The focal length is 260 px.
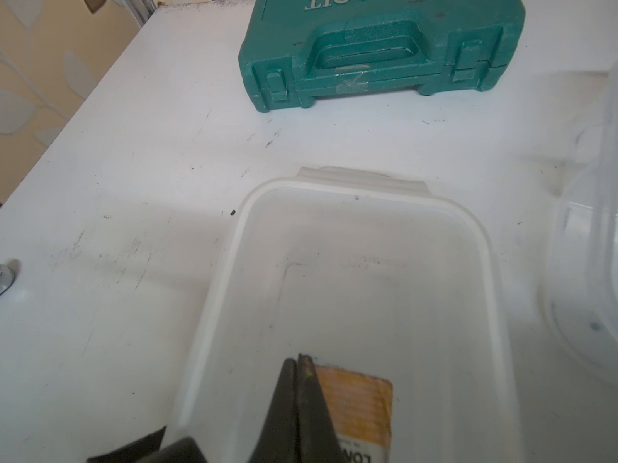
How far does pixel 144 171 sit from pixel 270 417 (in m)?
0.286

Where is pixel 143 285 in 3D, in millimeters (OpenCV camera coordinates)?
(-142, 43, 213)

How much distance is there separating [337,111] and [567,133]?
190 mm

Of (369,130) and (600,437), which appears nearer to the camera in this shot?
(600,437)

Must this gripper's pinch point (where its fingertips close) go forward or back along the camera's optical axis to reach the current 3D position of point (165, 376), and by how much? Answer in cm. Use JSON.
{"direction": "forward", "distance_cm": 8.4}

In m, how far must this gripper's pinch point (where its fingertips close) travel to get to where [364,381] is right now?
0.026

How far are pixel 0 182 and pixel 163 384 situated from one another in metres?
0.406

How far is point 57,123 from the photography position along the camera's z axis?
38.9 centimetres

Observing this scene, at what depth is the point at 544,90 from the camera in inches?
9.63

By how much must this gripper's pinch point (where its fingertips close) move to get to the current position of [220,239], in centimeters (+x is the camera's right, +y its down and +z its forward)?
(-7.2, -4.3, 12.6)

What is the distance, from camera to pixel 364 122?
257 mm

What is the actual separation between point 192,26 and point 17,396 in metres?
0.480

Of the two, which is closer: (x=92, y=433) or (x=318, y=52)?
(x=92, y=433)

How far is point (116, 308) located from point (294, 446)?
214 mm

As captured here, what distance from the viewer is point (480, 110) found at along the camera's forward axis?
0.245 meters

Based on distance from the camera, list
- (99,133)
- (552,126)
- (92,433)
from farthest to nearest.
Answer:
1. (99,133)
2. (552,126)
3. (92,433)

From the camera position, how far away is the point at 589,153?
8.32 inches

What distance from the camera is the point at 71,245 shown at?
0.793ft

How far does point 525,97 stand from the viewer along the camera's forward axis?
0.801 ft

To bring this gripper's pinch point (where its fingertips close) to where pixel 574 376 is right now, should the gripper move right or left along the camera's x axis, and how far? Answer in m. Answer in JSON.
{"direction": "right", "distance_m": 0.153}

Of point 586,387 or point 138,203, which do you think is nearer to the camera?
point 586,387

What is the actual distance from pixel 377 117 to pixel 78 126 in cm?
38.8

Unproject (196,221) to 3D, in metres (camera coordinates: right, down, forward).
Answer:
(-0.105, -0.009, 0.234)

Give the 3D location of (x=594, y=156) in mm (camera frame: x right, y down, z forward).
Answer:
(215, -54, 210)

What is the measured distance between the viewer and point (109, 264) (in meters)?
0.226

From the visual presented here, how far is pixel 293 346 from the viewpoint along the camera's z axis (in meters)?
0.184

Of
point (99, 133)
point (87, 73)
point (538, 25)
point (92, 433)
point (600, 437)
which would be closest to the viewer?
point (600, 437)
